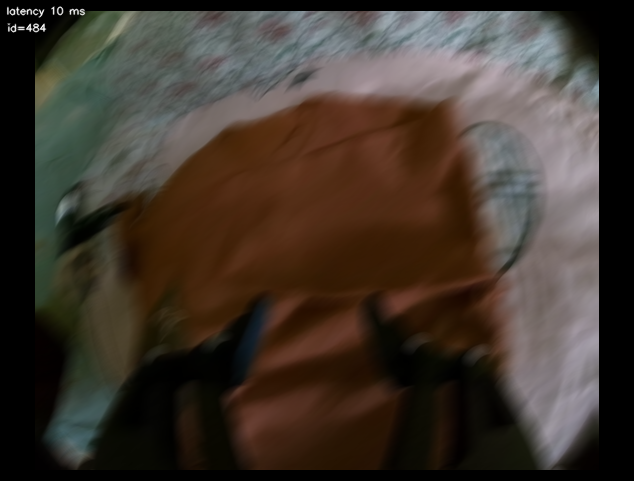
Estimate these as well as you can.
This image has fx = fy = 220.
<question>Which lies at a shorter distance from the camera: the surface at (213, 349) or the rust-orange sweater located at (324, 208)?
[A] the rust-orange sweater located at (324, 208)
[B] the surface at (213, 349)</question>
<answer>B</answer>
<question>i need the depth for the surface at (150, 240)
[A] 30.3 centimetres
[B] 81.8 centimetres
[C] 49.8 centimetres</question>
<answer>A</answer>
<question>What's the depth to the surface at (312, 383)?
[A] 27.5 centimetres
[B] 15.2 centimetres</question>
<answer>B</answer>
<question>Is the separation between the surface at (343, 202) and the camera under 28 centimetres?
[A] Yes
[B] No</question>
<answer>A</answer>
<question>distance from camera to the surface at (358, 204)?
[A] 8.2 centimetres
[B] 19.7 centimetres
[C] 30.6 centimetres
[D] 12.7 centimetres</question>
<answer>B</answer>
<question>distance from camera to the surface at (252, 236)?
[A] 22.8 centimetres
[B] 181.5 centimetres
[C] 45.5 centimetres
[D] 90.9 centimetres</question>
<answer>A</answer>
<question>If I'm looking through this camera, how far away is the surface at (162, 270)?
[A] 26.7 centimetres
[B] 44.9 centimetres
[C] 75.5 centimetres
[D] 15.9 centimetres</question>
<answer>A</answer>
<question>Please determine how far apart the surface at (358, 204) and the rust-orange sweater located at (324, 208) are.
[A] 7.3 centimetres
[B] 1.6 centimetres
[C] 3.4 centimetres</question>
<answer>C</answer>
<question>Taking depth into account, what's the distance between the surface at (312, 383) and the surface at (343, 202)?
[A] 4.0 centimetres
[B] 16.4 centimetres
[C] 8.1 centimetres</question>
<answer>B</answer>
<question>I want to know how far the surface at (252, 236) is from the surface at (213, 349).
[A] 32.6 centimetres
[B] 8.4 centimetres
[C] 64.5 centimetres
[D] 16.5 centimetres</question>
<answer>D</answer>
